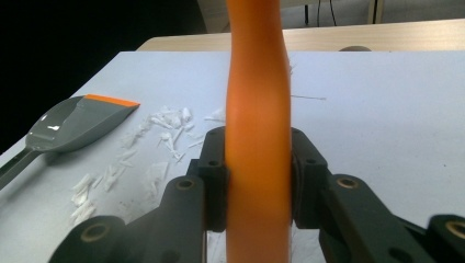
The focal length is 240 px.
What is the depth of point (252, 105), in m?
0.081
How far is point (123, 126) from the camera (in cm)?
38.6
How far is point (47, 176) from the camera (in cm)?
36.3
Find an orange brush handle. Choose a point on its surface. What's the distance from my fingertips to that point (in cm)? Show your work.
Where the fingertips would meet: at (251, 145), depth: about 11.2 cm
Orange brush handle: at (257, 152), depth: about 7.9 cm
Ahead = object depth - fingertip depth = 7.9 - 11.2 = -3.3 cm
Right of the fingertips: about -0.1 cm
Down from the fingertips: about 0.1 cm
Distance = sqrt(ahead^2 + right^2 + down^2) = sqrt((-3.3)^2 + (-0.1)^2 + 0.1^2) = 3.3 cm
